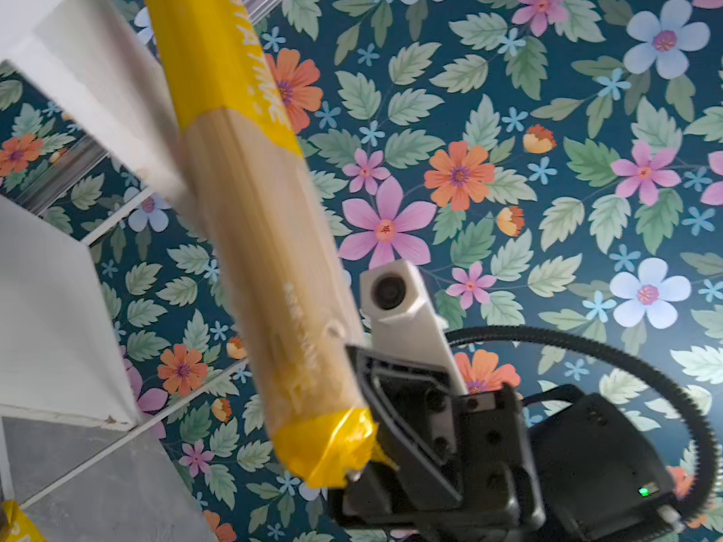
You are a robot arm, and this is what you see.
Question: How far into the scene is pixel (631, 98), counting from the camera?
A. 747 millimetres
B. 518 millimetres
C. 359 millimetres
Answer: A

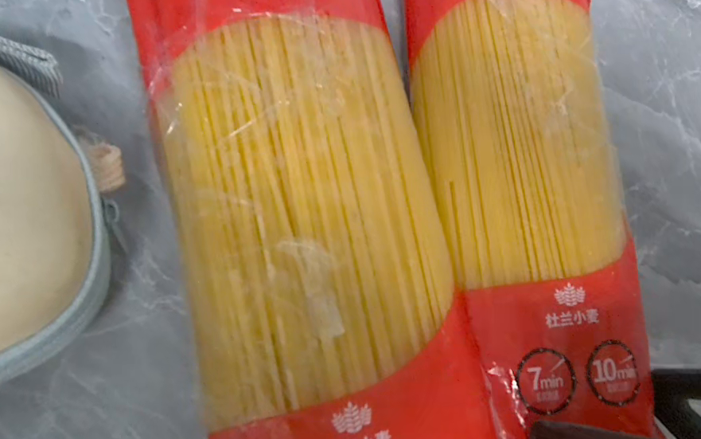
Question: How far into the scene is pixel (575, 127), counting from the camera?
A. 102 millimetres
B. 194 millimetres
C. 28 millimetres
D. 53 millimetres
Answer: B

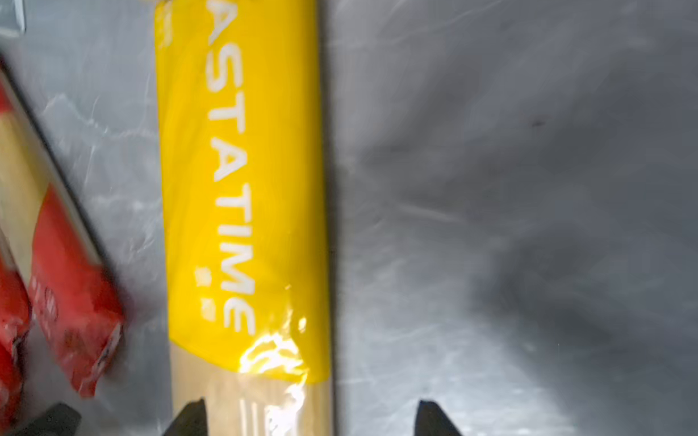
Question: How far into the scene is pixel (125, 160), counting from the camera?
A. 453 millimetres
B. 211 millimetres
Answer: B

